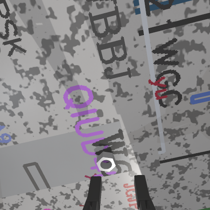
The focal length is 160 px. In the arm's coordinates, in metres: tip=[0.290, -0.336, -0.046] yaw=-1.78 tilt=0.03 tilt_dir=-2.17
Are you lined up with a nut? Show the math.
Nut: pixel (106, 165)
Spot straight below the gripper: (116, 149)
Error right in the image ≈ -0.007 m
Error up in the image ≈ -0.013 m
Image right, in the arm's axes = (cos(yaw), sin(yaw)) = (cos(-1.78), sin(-1.78)) = (-0.208, -0.978)
Image up, in the arm's axes = (-sin(yaw), cos(yaw)) = (0.978, -0.208)
Move = error right · image right + error up · image up = -0.007 · (-0.208, -0.978) + (-0.013) · (0.978, -0.208) = (-0.011, 0.010) m
Goal = tip + move = (0.290, -0.336) + (-0.011, 0.010) = (0.279, -0.326) m
Length of the move = √((-0.011)² + 0.010²) = 0.015 m
Lined up (within 0.02 m)? 0.015 < 0.02, so yes
